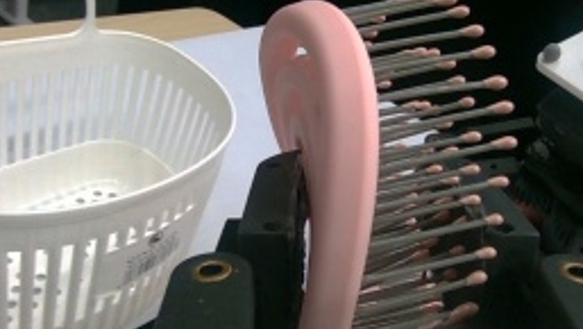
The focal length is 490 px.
Q1. So is the spot at (x=166, y=35) further from the camera than 80 centimeters, would you say? Return a boolean.
A1. false

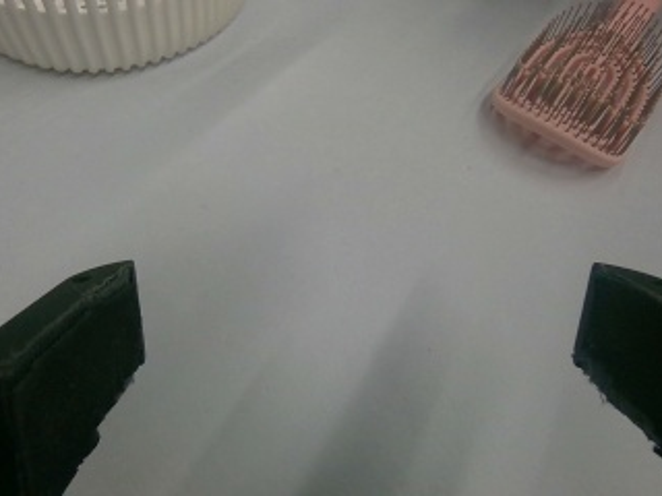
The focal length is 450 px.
Q2. So is the spot at (x=594, y=98) further from the camera than 10 centimeters, would you say? Return a boolean.
A2. true

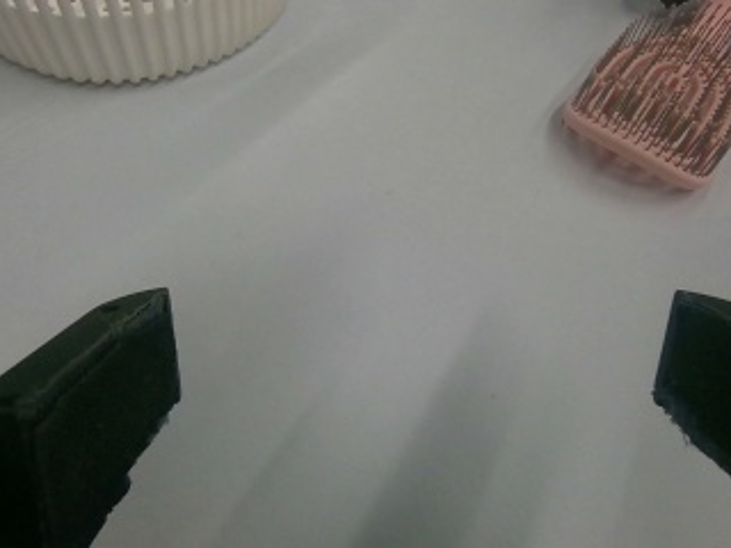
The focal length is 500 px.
Q3. So is the spot at (x=241, y=160) further from the camera than 7.9 centimeters, would you say? Return a boolean.
A3. true

